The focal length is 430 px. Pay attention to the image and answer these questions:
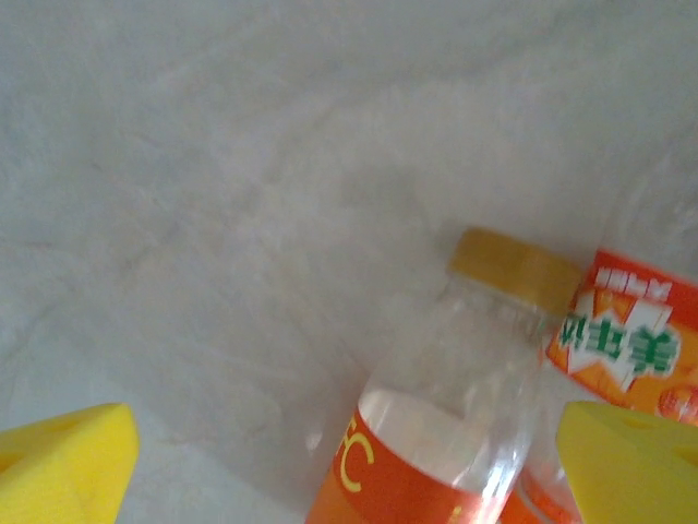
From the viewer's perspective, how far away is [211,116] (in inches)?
6.56

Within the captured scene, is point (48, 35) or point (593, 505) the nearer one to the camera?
point (593, 505)

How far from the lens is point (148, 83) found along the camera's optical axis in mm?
166

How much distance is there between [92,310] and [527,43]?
0.20 meters

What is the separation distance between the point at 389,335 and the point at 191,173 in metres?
0.10

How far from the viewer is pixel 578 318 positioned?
13.6 cm

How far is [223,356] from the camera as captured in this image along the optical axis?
182mm

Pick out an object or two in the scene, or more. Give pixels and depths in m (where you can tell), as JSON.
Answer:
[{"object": "clear orange-labelled bottle", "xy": [458, 415]}, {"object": "table", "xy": [218, 164], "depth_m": 0.170}]

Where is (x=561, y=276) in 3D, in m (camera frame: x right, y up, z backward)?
(0.074, -0.005, -0.145)

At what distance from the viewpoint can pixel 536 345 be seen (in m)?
0.15

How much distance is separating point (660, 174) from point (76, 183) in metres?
0.23

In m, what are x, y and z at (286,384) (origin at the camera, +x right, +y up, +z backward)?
(-0.024, -0.052, -0.182)

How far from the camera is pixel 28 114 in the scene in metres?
0.17

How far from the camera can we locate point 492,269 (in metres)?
0.15

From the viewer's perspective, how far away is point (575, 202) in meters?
0.16

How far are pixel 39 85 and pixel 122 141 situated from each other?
0.04 metres

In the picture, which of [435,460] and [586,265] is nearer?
[435,460]

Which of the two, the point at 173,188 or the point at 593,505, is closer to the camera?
the point at 593,505
